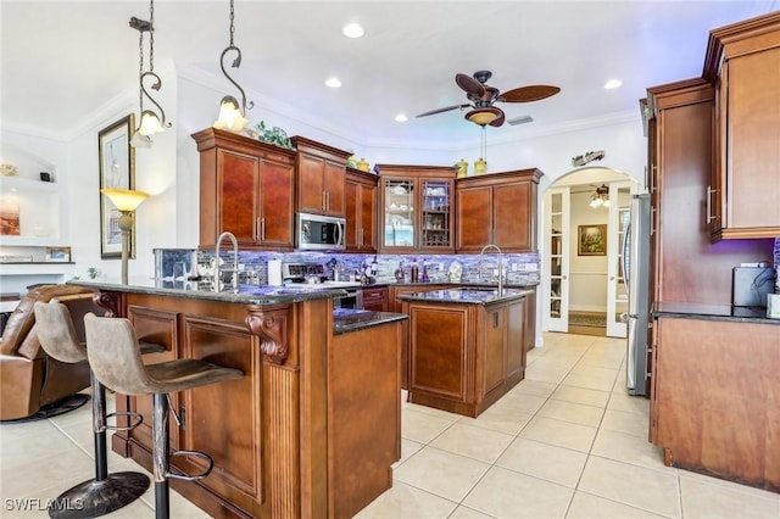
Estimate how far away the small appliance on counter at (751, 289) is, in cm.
260.0
